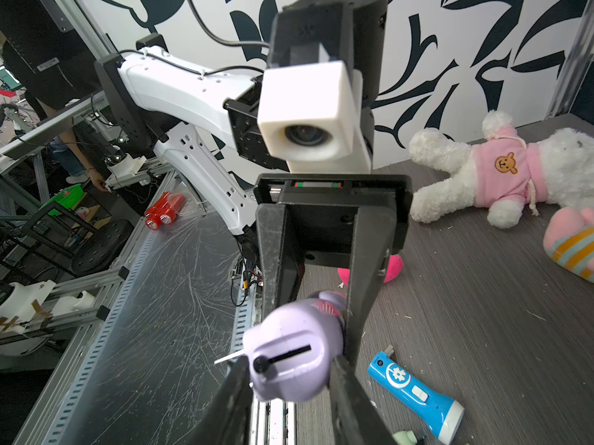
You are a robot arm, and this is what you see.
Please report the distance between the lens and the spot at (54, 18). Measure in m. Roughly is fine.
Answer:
0.58
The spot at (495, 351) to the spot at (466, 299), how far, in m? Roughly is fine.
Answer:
0.08
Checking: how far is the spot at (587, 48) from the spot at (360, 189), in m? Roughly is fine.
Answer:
0.77
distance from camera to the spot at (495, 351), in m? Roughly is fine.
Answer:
0.36
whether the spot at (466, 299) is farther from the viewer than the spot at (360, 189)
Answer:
yes
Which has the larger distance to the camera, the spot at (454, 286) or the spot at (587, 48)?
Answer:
spot at (587, 48)
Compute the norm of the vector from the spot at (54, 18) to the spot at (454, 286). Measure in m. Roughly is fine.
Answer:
1.01
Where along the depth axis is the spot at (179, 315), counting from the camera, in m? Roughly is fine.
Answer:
0.57
